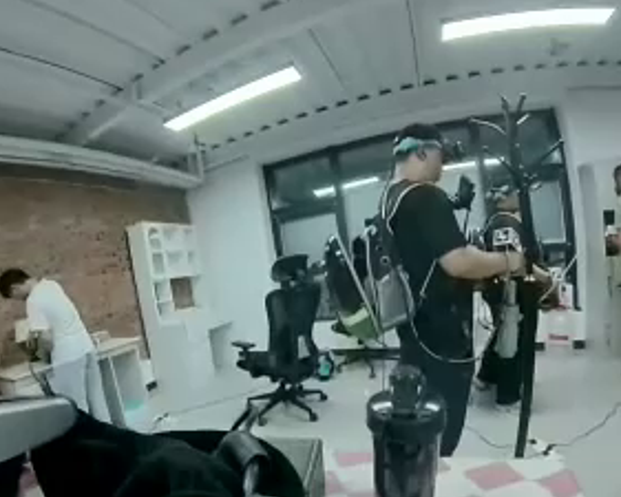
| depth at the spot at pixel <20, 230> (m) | 2.35 |
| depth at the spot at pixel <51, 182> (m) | 2.77 |
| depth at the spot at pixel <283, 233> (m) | 4.47 |
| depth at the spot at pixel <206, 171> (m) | 4.49 |
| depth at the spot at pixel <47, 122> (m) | 2.59 |
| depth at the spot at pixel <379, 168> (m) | 4.15 |
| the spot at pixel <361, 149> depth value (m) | 4.22 |
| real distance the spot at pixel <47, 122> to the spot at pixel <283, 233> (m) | 2.98 |
